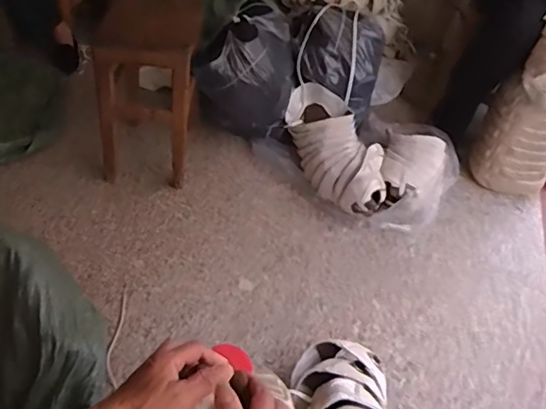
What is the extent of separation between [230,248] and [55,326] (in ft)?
1.654

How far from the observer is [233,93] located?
4.432 ft

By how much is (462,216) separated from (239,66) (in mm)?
696

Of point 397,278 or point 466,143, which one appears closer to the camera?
point 397,278

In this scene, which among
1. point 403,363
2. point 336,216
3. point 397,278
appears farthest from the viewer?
point 336,216

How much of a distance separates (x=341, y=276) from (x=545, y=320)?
1.365 feet

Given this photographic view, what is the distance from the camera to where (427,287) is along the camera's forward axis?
1255 mm

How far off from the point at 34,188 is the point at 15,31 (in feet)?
1.911

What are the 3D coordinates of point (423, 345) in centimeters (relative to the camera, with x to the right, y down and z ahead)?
(29.3, 28.6, 113.7)

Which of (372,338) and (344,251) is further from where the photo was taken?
(344,251)

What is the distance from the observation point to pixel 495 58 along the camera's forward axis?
1.511 meters

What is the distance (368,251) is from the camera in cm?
131.7

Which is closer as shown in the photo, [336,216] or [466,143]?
[336,216]

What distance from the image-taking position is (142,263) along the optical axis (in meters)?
1.150

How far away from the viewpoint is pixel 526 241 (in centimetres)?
143.3

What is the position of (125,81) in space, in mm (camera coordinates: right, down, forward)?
(-395, -330, 1332)

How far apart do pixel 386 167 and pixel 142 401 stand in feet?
3.533

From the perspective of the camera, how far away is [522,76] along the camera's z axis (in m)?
1.369

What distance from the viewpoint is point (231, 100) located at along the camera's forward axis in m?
1.377

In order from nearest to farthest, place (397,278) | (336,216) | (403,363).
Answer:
(403,363)
(397,278)
(336,216)

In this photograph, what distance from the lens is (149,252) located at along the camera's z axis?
1.178 metres

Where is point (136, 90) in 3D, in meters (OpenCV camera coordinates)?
(-0.390, -0.324, 1.421)

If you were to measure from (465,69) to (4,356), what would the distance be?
54.73 inches
